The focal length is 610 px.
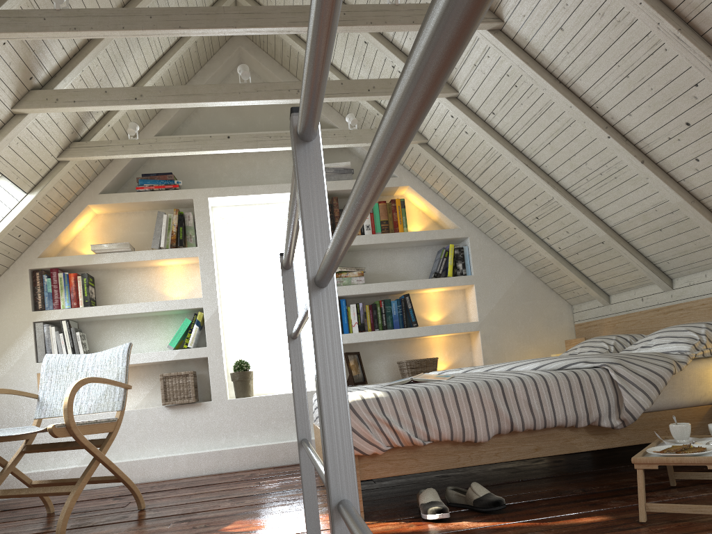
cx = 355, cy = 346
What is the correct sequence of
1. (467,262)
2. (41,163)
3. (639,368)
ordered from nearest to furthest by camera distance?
(639,368)
(41,163)
(467,262)

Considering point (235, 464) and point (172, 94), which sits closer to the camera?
point (172, 94)

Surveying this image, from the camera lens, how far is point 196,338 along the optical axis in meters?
4.00

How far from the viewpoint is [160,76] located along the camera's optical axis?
11.7 feet

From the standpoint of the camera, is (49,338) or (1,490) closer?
(1,490)

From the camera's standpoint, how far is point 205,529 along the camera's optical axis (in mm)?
2302

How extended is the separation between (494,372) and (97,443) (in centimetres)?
177

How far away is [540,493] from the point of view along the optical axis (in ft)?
7.59

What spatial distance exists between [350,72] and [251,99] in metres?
0.93

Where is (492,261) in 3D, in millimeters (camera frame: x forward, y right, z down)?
(4235, 946, -587)

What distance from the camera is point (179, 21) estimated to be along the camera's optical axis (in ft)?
7.52

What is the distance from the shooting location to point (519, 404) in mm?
2241

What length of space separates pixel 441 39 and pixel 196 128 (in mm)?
4405

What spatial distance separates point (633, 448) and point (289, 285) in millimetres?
2417

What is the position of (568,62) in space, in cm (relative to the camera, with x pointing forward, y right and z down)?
(243, 84, -113)

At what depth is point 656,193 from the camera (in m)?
2.74

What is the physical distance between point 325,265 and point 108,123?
11.2ft

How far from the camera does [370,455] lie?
87.4 inches

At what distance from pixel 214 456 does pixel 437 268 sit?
6.35ft

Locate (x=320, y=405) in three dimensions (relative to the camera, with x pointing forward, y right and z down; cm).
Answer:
(67, -4, 6)

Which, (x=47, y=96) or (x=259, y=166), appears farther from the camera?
(x=259, y=166)

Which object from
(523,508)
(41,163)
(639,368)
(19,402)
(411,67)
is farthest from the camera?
(19,402)

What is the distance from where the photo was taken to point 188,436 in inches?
153
